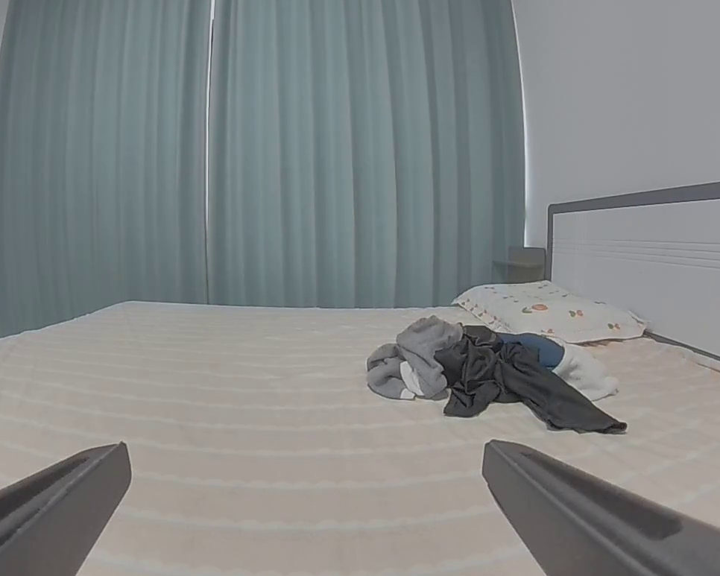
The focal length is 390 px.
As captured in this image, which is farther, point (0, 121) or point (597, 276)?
point (0, 121)

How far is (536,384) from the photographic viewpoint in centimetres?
71.0

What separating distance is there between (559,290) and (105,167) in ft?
7.75

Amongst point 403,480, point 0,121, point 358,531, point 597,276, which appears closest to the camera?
point 358,531

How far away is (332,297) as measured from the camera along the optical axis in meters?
2.00

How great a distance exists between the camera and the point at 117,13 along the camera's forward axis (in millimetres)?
1703

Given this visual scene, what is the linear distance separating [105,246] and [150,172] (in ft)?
1.67

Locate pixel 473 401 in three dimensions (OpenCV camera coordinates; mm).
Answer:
(212, 209, 702)

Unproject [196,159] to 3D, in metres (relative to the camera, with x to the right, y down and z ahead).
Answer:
(-0.862, -0.687, 1.863)

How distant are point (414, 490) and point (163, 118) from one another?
2.13m

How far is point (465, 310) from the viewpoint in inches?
62.95

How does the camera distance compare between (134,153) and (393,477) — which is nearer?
(393,477)

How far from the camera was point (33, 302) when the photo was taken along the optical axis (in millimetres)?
1926

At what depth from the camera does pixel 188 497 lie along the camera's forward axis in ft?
1.34

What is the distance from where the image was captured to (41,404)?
55.3 centimetres

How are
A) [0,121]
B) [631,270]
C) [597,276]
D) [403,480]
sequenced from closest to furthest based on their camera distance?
[403,480] < [631,270] < [597,276] < [0,121]

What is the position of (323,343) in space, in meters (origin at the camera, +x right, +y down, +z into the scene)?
(-0.105, 0.161, 1.116)

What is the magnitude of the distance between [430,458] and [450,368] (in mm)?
262

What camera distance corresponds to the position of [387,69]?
185.1 centimetres

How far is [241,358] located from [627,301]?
1.22 metres

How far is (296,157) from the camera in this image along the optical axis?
1.89 meters

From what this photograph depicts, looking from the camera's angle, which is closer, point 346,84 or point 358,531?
point 358,531

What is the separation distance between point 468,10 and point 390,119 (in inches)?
32.03
